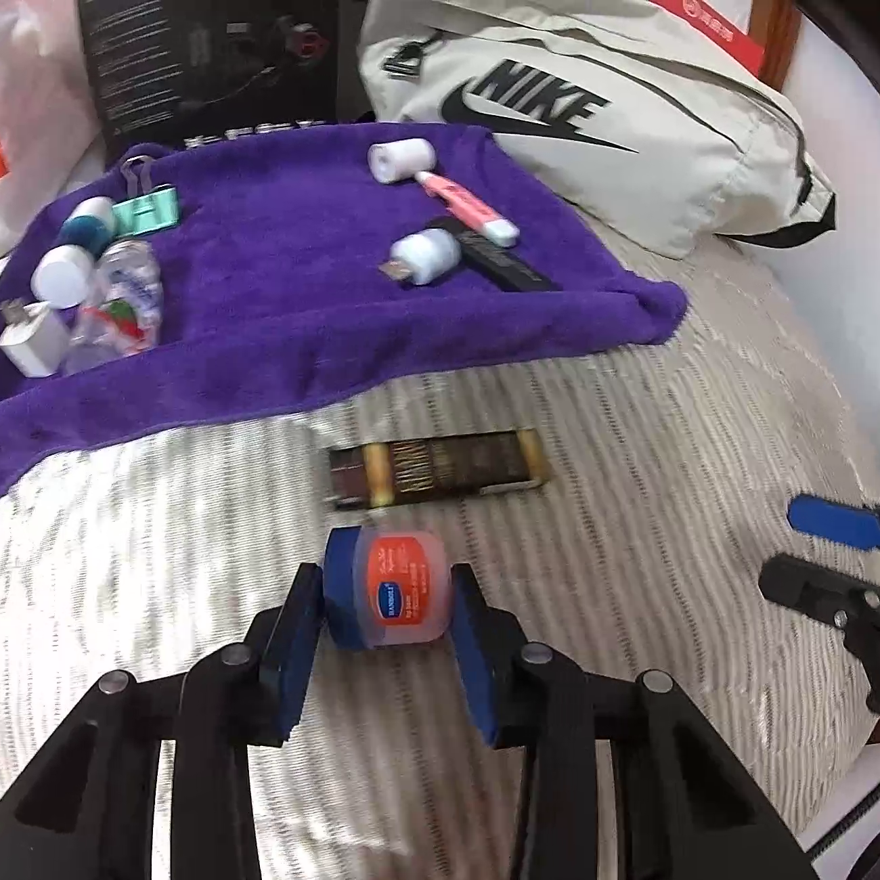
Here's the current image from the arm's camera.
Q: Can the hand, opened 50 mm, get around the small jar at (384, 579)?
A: Yes.
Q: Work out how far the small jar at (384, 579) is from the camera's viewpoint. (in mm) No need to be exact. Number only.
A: 108
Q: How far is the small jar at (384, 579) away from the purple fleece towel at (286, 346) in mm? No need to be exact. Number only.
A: 77
